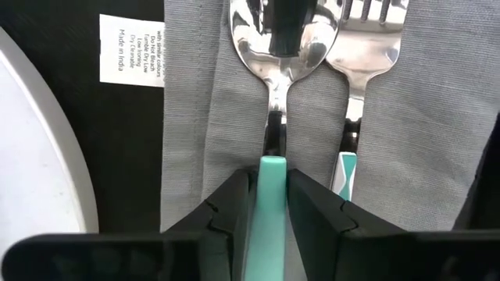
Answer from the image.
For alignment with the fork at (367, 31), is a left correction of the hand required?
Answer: no
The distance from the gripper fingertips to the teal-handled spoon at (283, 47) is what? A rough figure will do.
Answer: 5 cm
